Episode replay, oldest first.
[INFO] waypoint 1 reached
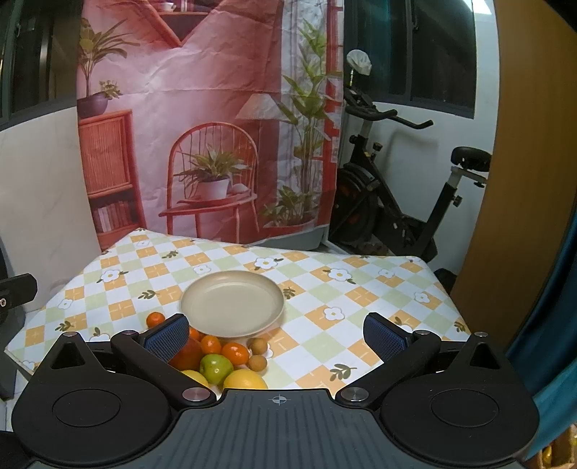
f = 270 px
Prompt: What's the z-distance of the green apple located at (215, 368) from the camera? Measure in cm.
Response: 34.1

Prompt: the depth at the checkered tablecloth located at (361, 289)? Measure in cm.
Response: 57.1

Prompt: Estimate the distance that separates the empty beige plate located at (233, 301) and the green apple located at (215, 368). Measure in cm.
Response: 19.1

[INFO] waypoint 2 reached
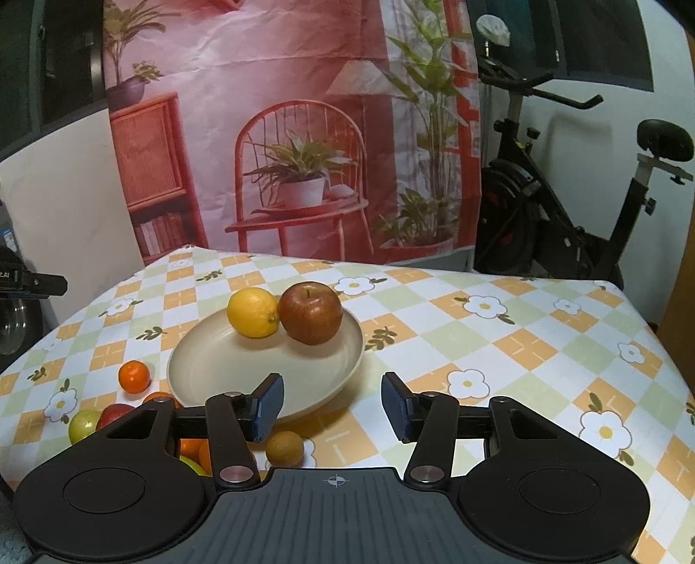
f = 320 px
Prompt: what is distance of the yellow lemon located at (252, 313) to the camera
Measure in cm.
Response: 32.7

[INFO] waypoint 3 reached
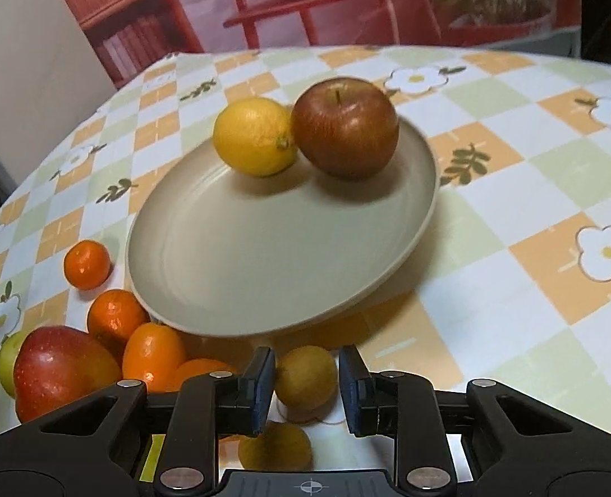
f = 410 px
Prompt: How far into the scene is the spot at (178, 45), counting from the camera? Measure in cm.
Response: 78.1

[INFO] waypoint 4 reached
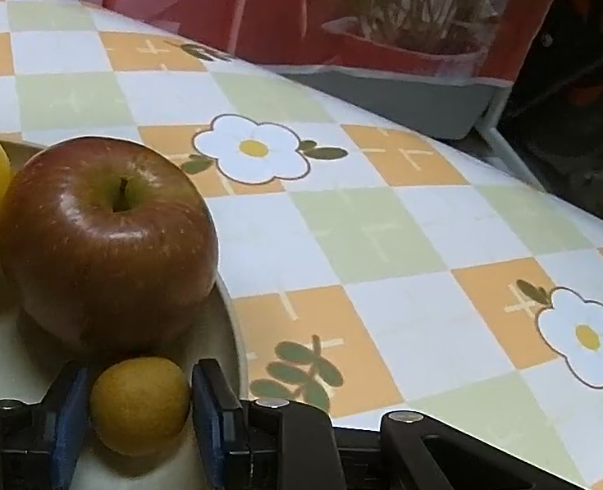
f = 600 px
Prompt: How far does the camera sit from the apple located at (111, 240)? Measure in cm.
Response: 14.7

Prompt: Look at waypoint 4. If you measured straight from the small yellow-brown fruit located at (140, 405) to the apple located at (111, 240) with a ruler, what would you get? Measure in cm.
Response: 4.1

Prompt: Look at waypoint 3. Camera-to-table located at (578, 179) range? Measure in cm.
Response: 21.3

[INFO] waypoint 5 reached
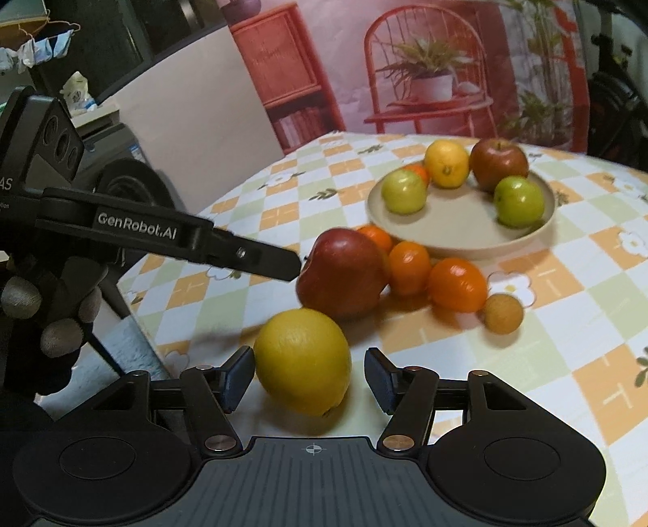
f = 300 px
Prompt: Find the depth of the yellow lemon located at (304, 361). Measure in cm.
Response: 13.8

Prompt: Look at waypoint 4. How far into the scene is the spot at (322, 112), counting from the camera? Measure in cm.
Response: 33.4

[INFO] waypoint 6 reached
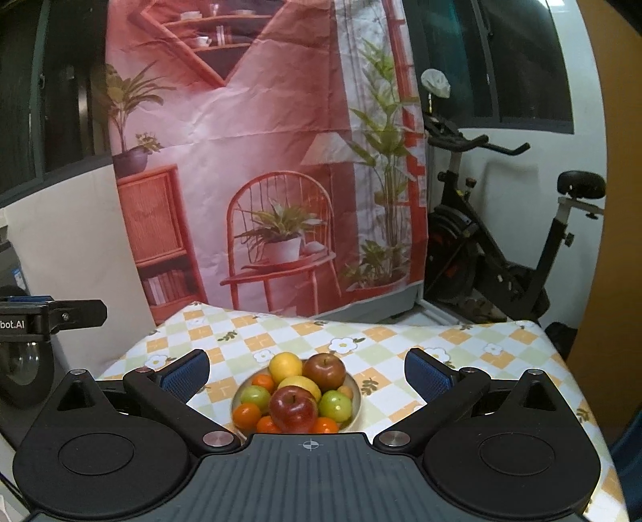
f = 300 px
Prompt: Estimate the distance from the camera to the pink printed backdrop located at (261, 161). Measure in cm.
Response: 95.5

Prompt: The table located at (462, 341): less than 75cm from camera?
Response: yes

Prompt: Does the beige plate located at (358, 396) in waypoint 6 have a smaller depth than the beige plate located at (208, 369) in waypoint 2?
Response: no

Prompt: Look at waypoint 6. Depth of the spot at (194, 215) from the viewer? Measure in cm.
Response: 92.2

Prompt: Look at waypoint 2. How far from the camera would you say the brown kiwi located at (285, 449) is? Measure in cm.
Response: 20.7

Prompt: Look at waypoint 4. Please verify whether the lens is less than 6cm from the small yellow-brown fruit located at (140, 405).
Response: no

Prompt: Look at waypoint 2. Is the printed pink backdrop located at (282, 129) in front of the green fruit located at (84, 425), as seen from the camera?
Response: no

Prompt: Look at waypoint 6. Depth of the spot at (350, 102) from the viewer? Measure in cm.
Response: 100.1

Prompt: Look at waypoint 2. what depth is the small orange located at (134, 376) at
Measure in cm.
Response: 28.2

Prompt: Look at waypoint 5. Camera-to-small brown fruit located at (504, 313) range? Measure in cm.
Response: 15.4

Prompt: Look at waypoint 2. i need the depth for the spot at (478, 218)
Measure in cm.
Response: 121.4

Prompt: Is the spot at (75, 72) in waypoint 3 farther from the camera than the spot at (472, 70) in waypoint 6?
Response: no

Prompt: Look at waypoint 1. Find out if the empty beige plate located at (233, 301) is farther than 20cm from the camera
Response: yes

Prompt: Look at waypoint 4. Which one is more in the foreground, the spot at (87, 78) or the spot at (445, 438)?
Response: spot at (445, 438)

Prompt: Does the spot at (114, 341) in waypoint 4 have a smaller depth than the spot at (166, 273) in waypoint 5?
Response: yes

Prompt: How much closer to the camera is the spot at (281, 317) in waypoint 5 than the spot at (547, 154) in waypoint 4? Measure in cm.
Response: 105.6

